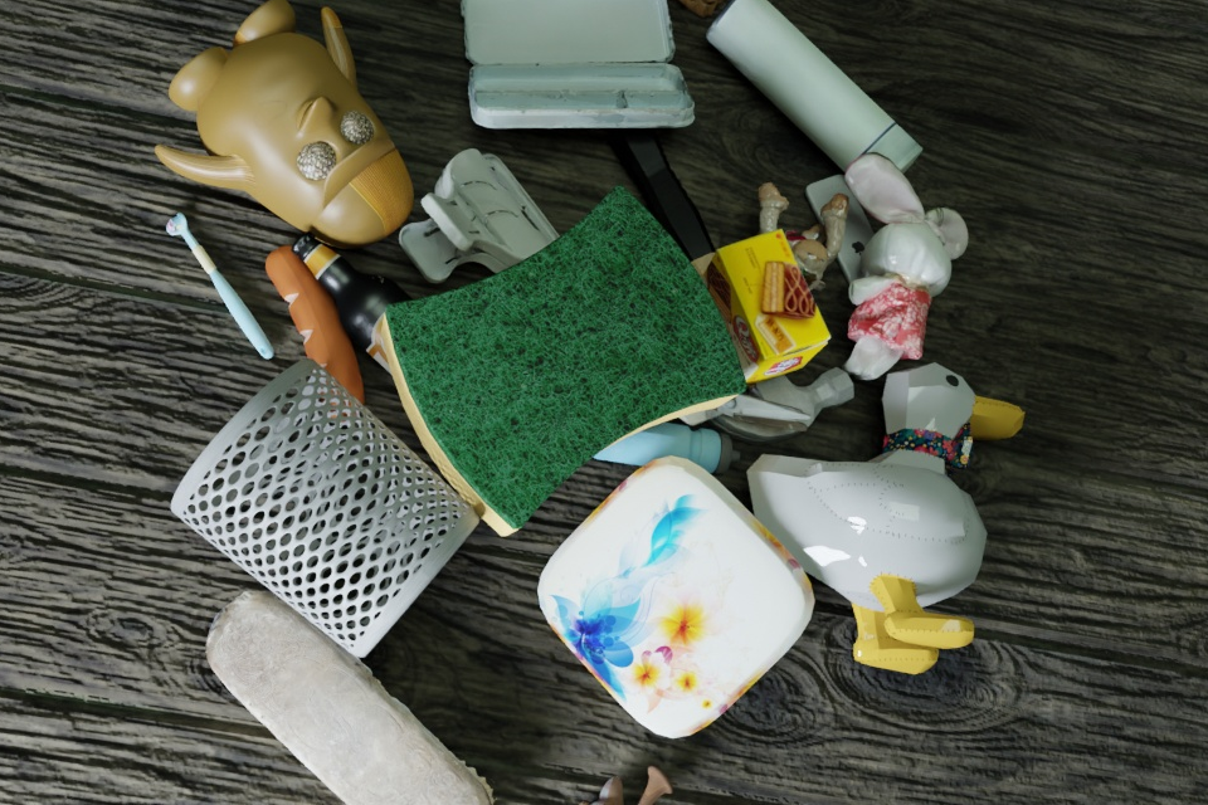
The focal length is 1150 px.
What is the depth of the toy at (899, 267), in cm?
104.3
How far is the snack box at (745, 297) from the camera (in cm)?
98.4
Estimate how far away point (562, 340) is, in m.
0.89
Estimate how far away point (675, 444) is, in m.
0.98
